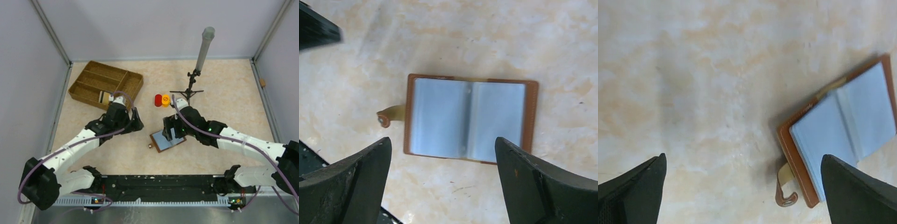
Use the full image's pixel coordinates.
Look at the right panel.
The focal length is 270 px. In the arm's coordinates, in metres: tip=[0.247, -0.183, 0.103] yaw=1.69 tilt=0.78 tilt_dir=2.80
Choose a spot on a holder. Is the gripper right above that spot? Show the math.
Holder: pixel (846, 127)
Spot straight below the gripper: (701, 131)
Offset right in the picture ≈ 0.157 m
Offset up in the picture ≈ -0.007 m
Picture right, in the arm's axes = (cos(yaw), sin(yaw)) = (cos(1.69), sin(1.69)) = (-0.119, 0.993)
Picture up, in the arm's axes = (-sin(yaw), cos(yaw)) = (-0.993, -0.119)
Move = offset right · picture right + offset up · picture up = 0.157 · (-0.119, 0.993) + (-0.007) · (-0.993, -0.119) = (-0.012, 0.157) m
Target = tip + move = (0.247, -0.183) + (-0.012, 0.157) = (0.235, -0.026) m
Length of the move = √((-0.012)² + 0.157²) = 0.157 m
Lined up (within 0.02 m)? 0.157 ≥ 0.02, so no
